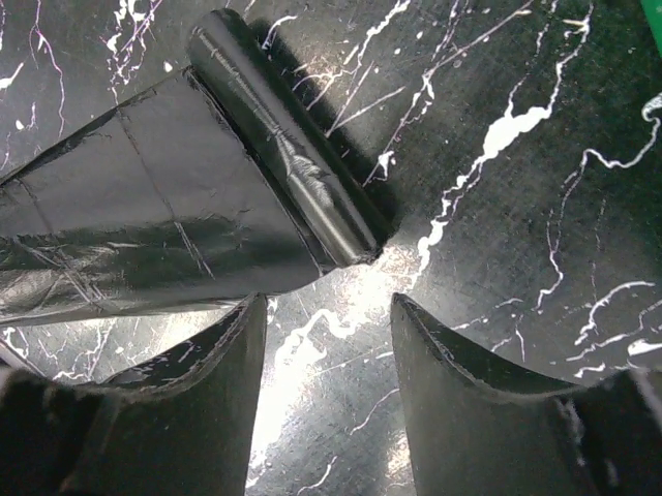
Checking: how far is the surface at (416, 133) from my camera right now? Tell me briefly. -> The surface at (416, 133) lies at roughly 0.178 meters from the camera.
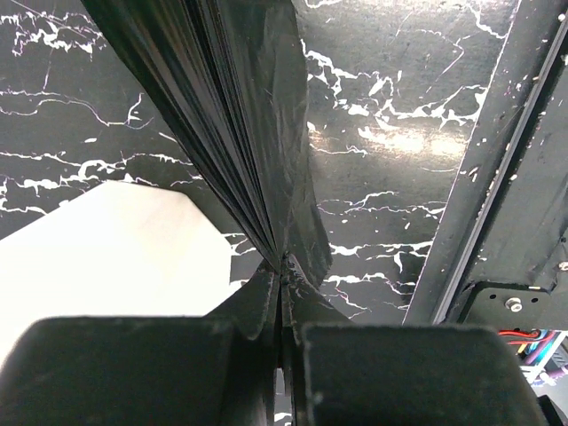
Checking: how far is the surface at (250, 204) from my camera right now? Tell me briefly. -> The surface at (250, 204) lies at roughly 0.137 meters from the camera.
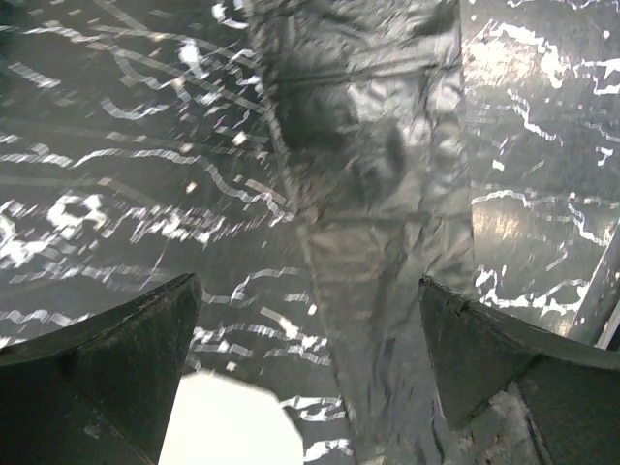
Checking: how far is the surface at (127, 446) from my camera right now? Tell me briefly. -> The surface at (127, 446) lies at roughly 0.089 meters from the camera.
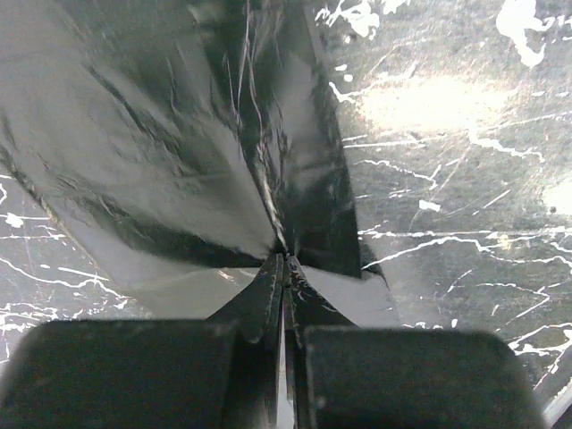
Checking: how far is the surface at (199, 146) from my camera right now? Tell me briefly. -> The surface at (199, 146) lies at roughly 0.123 meters from the camera.
